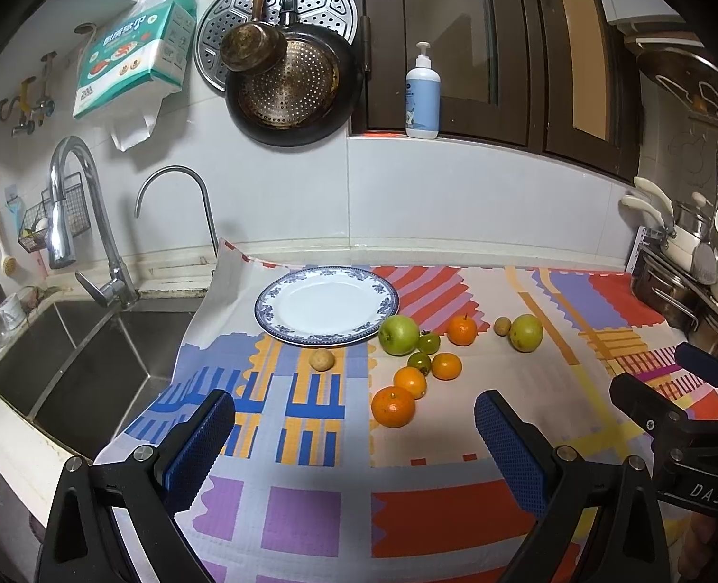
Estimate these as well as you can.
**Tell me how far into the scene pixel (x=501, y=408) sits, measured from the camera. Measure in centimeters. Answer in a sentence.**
That's 8.6 cm.

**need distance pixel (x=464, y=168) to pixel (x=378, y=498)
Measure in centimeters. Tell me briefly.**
Close to 50.0 cm.

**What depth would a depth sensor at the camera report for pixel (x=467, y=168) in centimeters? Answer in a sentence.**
Its depth is about 46.0 cm.

